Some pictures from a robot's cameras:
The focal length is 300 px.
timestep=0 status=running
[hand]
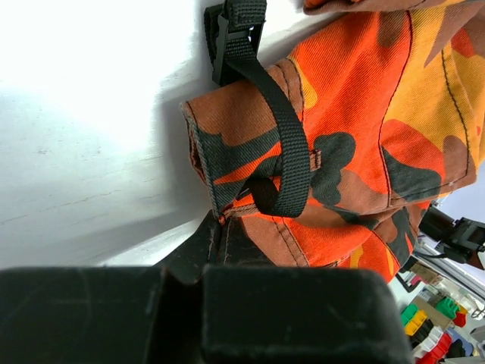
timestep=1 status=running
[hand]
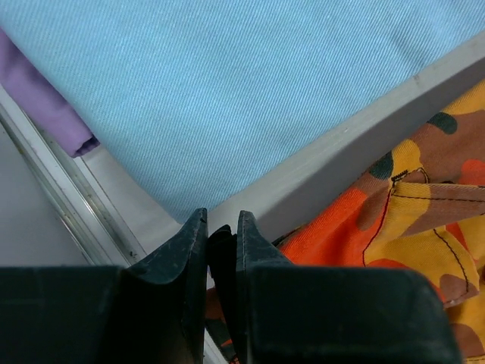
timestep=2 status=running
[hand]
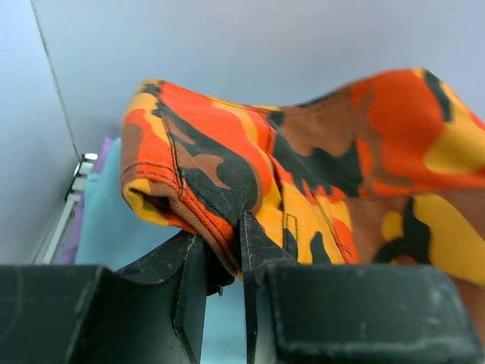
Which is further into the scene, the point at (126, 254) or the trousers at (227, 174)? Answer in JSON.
{"estimate": "point at (126, 254)"}
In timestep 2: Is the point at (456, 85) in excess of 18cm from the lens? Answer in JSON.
{"estimate": true}
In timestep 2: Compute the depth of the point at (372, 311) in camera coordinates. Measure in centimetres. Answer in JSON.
{"estimate_cm": 3.1}
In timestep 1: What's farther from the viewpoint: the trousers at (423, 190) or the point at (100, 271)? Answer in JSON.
{"estimate": "trousers at (423, 190)"}
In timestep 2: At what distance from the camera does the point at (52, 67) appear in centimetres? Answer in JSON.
{"estimate_cm": 32.1}
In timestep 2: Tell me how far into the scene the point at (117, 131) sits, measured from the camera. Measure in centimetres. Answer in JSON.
{"estimate_cm": 40.5}
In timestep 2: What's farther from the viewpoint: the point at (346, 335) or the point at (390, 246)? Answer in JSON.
{"estimate": "point at (390, 246)"}
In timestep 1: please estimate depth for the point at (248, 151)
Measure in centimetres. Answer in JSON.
{"estimate_cm": 15.8}
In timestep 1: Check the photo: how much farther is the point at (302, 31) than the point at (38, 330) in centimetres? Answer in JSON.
{"estimate_cm": 11.0}
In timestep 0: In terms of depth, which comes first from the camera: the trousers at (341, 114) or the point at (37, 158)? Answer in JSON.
{"estimate": "point at (37, 158)"}
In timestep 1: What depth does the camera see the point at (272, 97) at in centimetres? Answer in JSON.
{"estimate_cm": 15.0}
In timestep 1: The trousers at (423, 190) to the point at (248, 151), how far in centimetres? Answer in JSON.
{"estimate_cm": 10.4}
